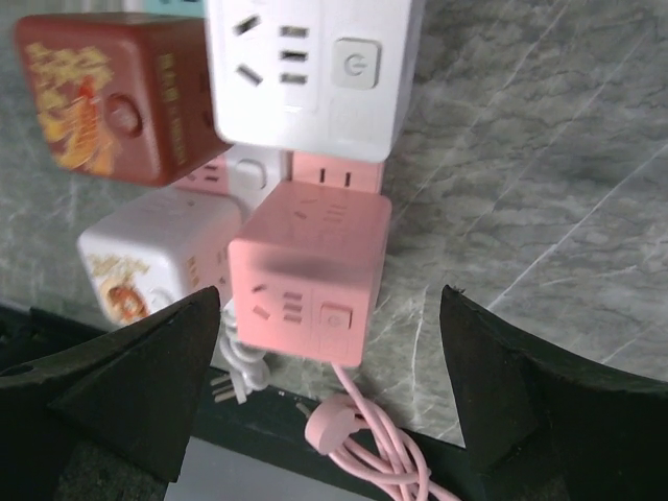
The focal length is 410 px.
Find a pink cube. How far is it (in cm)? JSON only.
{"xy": [307, 270], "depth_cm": 16.0}
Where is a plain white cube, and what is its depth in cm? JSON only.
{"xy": [307, 63], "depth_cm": 11.8}
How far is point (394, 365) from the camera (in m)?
0.30
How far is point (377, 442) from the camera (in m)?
0.33
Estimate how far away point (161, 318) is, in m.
0.11
